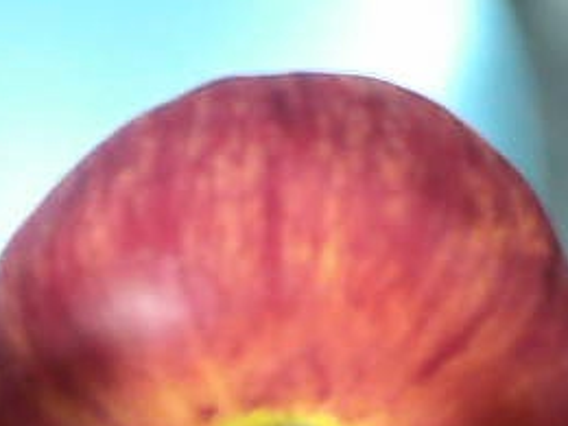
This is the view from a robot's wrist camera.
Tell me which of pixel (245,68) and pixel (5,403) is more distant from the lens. Between pixel (245,68) and pixel (5,403), the one lying at greater depth is pixel (245,68).
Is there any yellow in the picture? Yes, there is some yellow near the bottom.
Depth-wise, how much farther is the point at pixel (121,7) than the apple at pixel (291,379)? Measured from the camera, the point at pixel (121,7) sits behind the apple at pixel (291,379) by 165 mm.
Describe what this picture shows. It is a blurry close-up of a rounded red fruit with yellow streaks, which looks like an apple, against a pale blue and white background.
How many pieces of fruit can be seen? Just one.
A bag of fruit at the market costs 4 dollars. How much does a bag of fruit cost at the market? It costs 4 dollars.
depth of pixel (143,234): Pixel (143,234) is at a depth of 80 mm.
